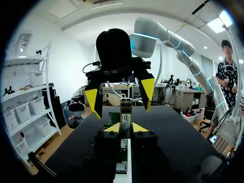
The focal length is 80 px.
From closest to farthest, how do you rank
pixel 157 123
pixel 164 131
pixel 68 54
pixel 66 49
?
pixel 164 131 → pixel 157 123 → pixel 66 49 → pixel 68 54

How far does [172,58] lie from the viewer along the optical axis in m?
2.646

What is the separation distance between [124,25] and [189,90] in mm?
2655

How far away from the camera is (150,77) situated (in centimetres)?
13.1

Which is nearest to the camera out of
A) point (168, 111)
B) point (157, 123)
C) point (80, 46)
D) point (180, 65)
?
point (157, 123)

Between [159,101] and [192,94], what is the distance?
0.977 m

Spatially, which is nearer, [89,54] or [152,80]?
[152,80]

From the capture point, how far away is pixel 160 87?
8.907ft

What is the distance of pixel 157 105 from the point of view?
6.407ft

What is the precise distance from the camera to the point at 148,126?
406 millimetres

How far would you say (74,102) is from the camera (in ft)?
6.120

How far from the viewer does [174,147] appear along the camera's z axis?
0.738 ft

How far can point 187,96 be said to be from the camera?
1534mm

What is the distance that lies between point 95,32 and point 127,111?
9.659 feet

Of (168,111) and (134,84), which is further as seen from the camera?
(134,84)

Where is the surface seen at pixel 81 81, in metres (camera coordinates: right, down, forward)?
(-1.688, -0.424, 2.736)

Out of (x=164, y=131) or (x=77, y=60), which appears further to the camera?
(x=77, y=60)

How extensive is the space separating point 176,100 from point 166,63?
164.7cm

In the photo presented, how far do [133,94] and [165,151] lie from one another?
2.644m

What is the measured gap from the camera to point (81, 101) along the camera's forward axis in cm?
225.7

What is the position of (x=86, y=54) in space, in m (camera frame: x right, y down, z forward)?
(-1.660, -1.640, 2.767)

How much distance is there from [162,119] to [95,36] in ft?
10.319

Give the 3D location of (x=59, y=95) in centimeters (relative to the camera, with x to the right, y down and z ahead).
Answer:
(-182.3, 5.3, 164.5)
